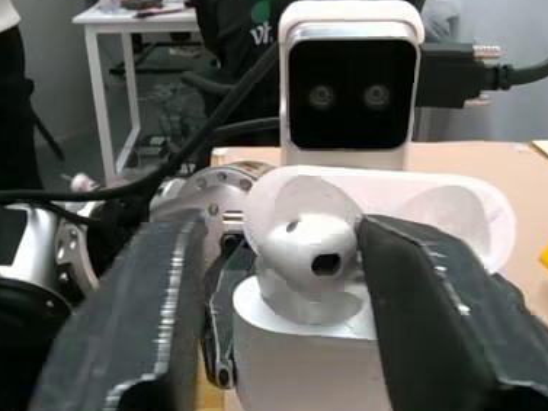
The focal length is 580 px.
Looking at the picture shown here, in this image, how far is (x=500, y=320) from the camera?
6.6cm

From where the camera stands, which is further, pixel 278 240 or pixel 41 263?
pixel 41 263

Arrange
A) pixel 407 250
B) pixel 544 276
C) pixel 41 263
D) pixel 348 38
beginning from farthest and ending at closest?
pixel 544 276 → pixel 41 263 → pixel 348 38 → pixel 407 250

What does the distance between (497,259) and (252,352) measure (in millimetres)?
53

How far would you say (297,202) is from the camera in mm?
112

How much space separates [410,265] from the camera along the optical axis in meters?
0.08

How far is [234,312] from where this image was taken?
12.4 cm

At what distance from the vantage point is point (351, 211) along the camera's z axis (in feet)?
0.37

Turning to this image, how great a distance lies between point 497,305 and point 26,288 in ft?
0.90

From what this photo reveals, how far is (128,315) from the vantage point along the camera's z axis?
63 mm

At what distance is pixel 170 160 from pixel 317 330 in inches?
6.74

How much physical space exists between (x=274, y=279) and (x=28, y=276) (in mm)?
220

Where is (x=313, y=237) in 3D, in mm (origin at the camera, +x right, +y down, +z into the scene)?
(7, 6, 109)

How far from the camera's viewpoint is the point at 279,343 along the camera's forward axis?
0.12 meters

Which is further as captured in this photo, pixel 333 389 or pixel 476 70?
pixel 476 70

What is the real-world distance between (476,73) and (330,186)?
102mm

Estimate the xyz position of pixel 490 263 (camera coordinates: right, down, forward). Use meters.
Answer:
(0.041, 0.011, 0.110)

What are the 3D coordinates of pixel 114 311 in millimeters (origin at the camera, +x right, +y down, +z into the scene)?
(-18, 12, 64)

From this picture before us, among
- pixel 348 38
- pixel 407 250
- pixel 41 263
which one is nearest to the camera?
pixel 407 250

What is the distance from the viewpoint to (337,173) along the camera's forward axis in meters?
0.11

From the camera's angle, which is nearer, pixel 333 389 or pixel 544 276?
pixel 333 389

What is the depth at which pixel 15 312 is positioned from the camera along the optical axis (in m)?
0.30

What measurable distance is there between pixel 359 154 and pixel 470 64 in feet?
0.15
